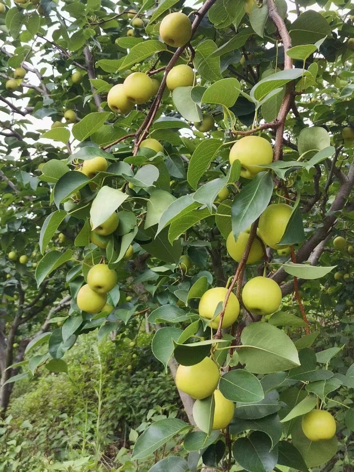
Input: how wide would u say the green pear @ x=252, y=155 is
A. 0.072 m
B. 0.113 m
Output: A
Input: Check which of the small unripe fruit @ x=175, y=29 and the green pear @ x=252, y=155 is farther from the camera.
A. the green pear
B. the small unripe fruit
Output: B
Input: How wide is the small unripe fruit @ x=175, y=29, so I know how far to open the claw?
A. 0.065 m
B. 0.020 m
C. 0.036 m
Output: A
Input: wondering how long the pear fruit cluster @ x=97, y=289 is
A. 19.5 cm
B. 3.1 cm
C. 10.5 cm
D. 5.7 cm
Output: C
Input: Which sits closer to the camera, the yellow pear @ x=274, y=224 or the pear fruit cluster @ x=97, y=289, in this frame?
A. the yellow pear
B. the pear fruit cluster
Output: A
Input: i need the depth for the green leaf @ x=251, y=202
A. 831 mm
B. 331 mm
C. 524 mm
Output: A
